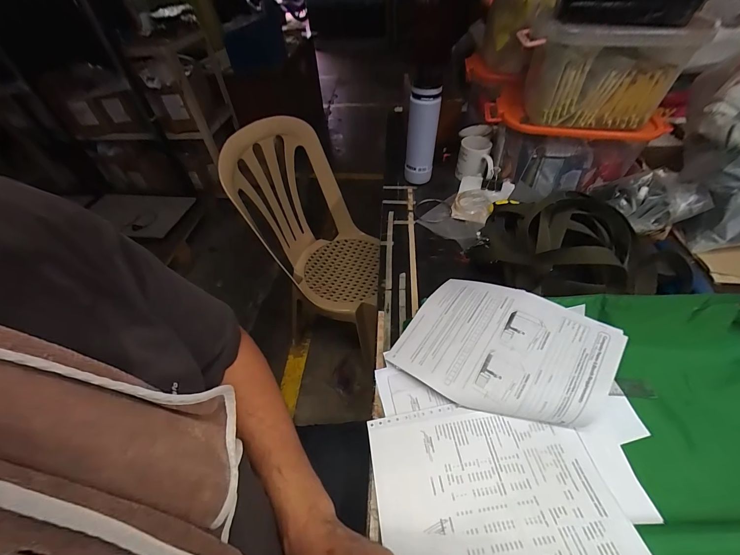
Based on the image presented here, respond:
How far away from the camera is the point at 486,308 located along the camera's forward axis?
520 millimetres

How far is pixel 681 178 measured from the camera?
27.22 inches

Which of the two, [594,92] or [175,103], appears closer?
[594,92]

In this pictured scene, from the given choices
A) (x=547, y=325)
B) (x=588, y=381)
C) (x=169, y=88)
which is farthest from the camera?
(x=169, y=88)

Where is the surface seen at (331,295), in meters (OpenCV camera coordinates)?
(-0.131, 0.060, 1.050)

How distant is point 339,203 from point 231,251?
0.999 m

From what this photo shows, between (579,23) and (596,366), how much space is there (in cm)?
59.1

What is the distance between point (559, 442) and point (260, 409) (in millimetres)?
392

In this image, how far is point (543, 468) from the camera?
403mm

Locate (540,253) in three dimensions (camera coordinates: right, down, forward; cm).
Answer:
(27.8, -3.9, 51.0)

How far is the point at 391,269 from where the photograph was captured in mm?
668

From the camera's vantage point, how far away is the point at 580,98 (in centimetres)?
63.2

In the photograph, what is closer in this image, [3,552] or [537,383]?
[3,552]

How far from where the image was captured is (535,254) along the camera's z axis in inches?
20.22

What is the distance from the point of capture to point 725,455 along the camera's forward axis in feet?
1.373

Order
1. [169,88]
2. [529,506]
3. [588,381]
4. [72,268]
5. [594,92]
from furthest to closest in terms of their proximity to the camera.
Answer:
[169,88], [594,92], [588,381], [529,506], [72,268]

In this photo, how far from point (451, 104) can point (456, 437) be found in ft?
2.749

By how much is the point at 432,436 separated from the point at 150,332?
0.372 metres

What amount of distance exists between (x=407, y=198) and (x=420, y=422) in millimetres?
561

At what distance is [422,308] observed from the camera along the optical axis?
1.825ft

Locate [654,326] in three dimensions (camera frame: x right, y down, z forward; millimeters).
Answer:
(449, 78, 496)

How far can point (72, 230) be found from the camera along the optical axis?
0.646 feet

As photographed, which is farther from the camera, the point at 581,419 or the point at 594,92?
the point at 594,92
